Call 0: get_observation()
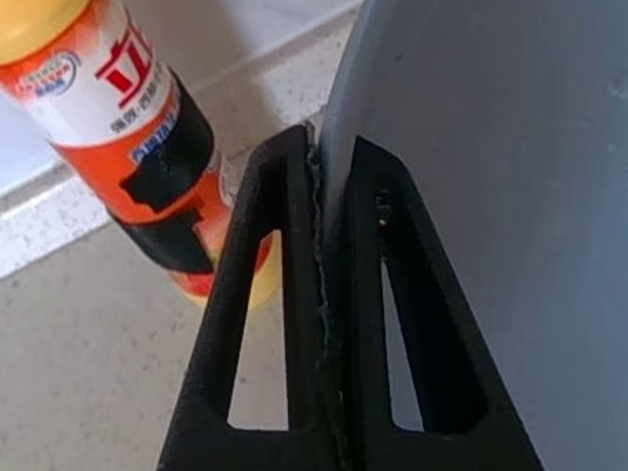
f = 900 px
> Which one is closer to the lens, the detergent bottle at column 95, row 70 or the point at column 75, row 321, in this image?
The detergent bottle at column 95, row 70 is in front.
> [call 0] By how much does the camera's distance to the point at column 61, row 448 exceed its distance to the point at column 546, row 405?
The point at column 61, row 448 is 24.5 cm farther back.
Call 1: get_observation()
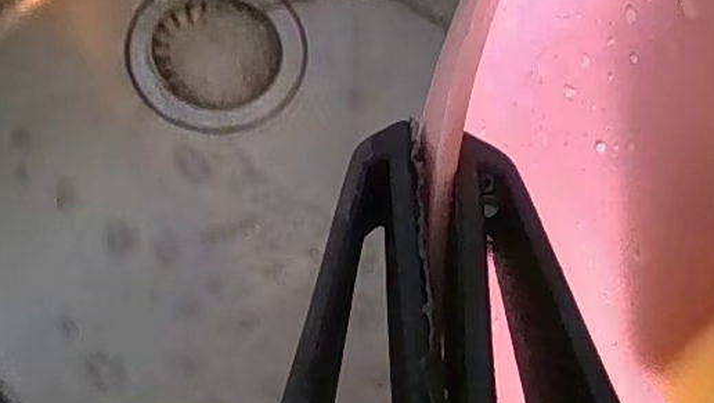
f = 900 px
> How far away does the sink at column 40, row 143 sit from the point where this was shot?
Roughly 56.5 cm.
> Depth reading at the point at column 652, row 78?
I'd estimate 18.0 cm.
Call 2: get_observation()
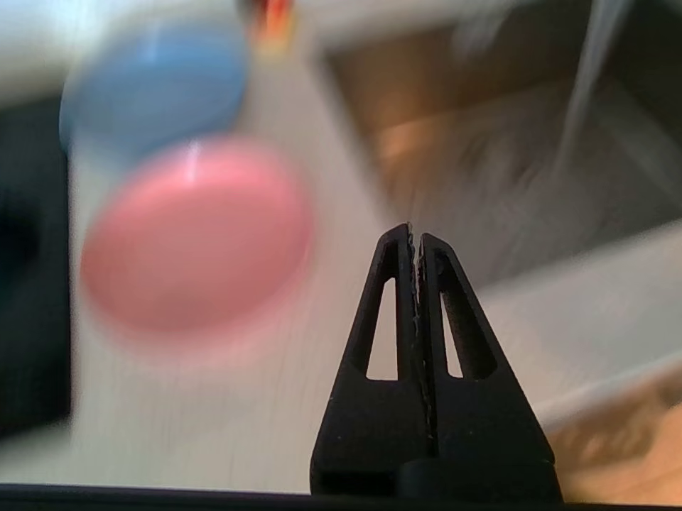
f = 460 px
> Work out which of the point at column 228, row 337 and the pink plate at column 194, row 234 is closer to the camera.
The point at column 228, row 337 is in front.
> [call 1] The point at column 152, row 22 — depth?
I'd estimate 60.7 cm.
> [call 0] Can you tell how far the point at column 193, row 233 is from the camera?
The point at column 193, row 233 sits about 41.2 cm away.
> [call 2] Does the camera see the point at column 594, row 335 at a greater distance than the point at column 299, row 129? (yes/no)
No.
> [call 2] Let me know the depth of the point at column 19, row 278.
That's 43.3 cm.
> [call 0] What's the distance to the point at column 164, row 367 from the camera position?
Looks like 44.1 cm.
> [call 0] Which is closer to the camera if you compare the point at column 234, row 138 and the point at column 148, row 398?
Should be the point at column 148, row 398.
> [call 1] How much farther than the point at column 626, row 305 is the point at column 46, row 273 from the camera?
by 35.3 cm
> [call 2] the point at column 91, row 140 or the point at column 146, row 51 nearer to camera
The point at column 91, row 140 sits closer.
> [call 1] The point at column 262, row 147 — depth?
Its depth is about 58.4 cm.
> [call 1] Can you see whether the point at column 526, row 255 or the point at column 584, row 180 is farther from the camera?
The point at column 584, row 180 is more distant.
